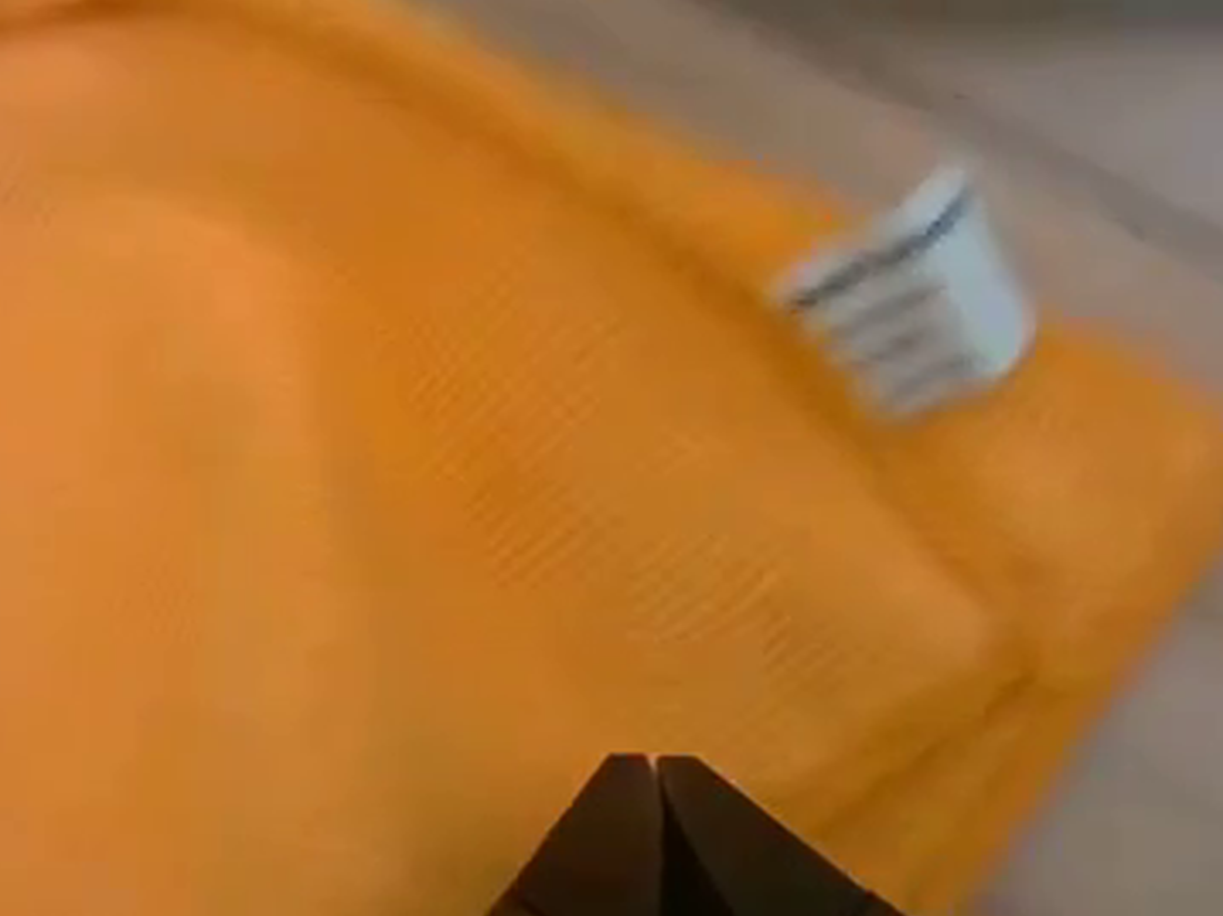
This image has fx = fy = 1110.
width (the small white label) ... 22 mm
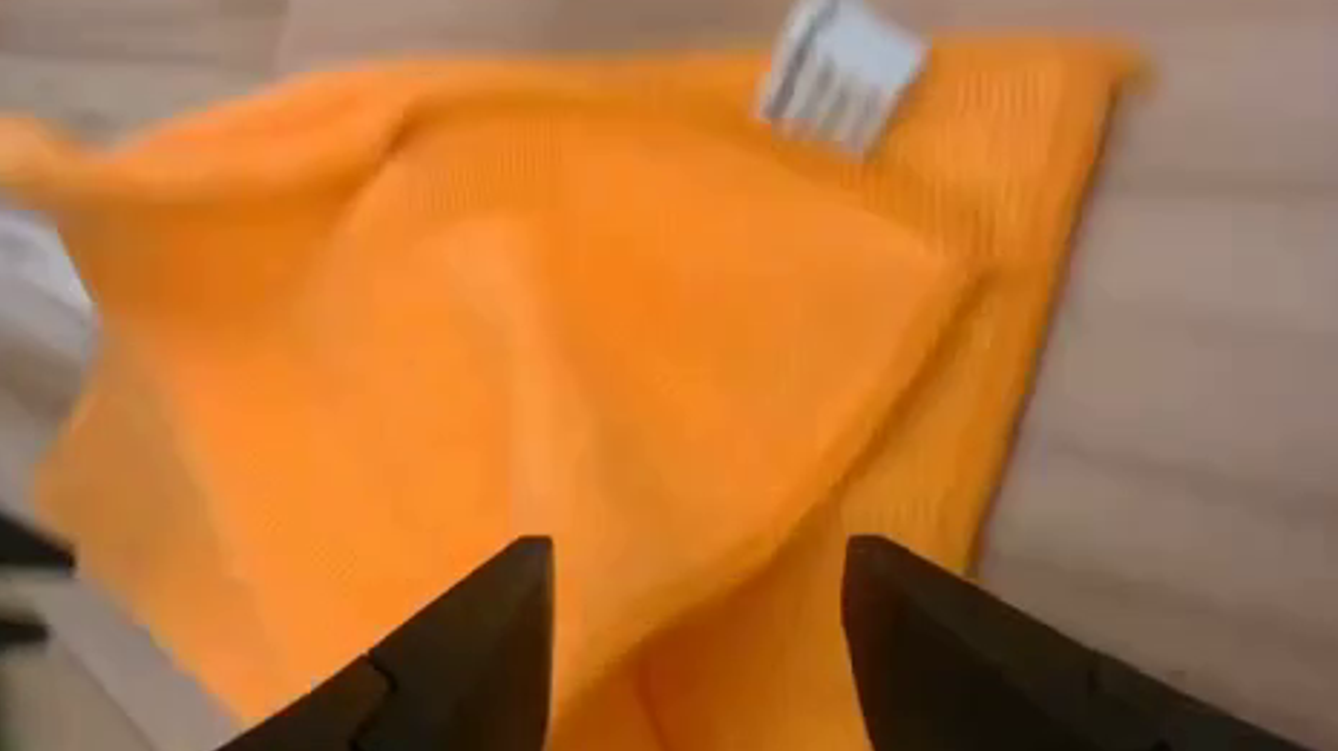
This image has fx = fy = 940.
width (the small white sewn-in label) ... 22 mm
